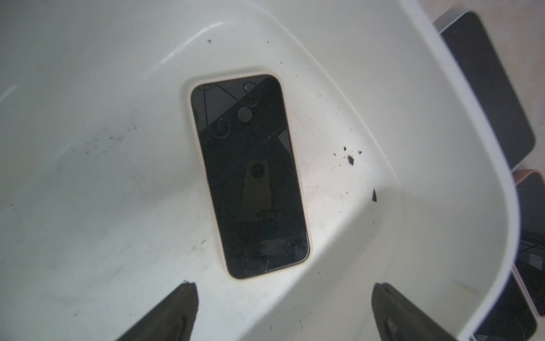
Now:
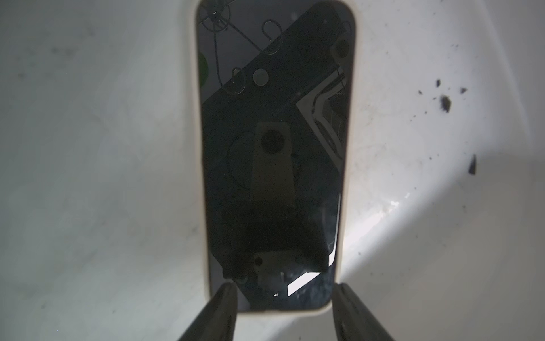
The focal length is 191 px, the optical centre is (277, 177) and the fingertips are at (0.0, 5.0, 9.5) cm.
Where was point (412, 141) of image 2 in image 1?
[334, 183]
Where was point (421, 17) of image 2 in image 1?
[329, 115]
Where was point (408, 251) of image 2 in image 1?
[342, 254]
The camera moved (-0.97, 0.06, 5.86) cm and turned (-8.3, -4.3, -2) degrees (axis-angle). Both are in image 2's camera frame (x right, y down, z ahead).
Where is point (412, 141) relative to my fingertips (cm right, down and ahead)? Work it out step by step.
Match in image 1: (334, 183)
Lens distortion: small
With the camera's turn undone = (334, 183) rotated by (8.3, 4.3, 2) degrees = (351, 157)
Disparity in x = 351 − 412 = -61 px
Pixels from centre = 351 − 277 = 74 px
Depth = (focal length × move right − pixels from centre × move ahead) ÷ disparity = (191 × (-0.97) − 74 × 5.86) ÷ (-61) = (-185.27 − 433.64) ÷ (-61) = -618.91 ÷ (-61) = 10.1 cm
Right of the camera = (x − centre x) × depth ÷ focal length = (412 − 277) × 10.1 ÷ 191 = 7.1 cm
Down from the camera = (y − centre y) × depth ÷ focal length = (141 − 177) × 10.1 ÷ 191 = -1.9 cm
From the fingertips = (right, down, depth) − fingertips = (7.1, -1.9, 10.1) − (0.0, 5.0, 9.5) = (7.1, -6.9, 0.6) cm
If I closed now, would that point be between the fingertips? no
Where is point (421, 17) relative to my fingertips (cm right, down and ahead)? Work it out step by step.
Match in image 1: (329, 115)
Lens distortion: small
With the camera's turn undone = (329, 115) rotated by (8.3, 4.3, 2) degrees = (351, 83)
Disparity in x = 351 − 421 = -70 px
Pixels from centre = 351 − 277 = 74 px
Depth = (focal length × move right − pixels from centre × move ahead) ÷ disparity = (191 × (-0.97) − 74 × 5.86) ÷ (-70) = (-185.27 − 433.64) ÷ (-70) = -618.91 ÷ (-70) = 8.8 cm
Right of the camera ≈ 6.7 cm
Down from the camera ≈ -7.0 cm
From the fingertips = (right, down, depth) − fingertips = (6.7, -7.0, 8.8) − (0.0, 5.0, 9.5) = (6.7, -12.0, -0.7) cm
If I closed now, would that point be between the fingertips? no
